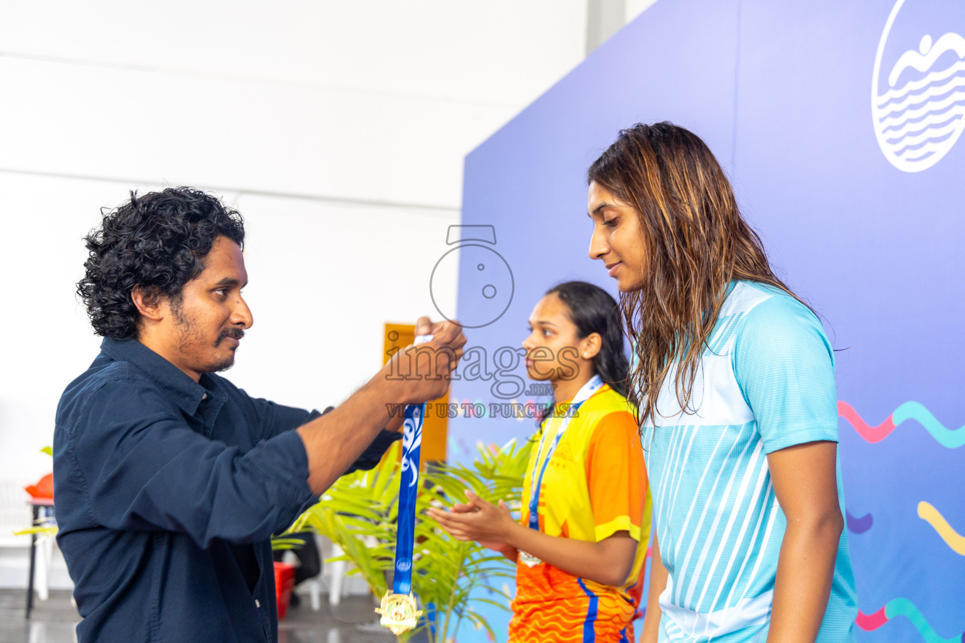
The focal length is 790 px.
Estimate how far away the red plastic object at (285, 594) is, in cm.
519.5
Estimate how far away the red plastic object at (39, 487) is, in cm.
517.6
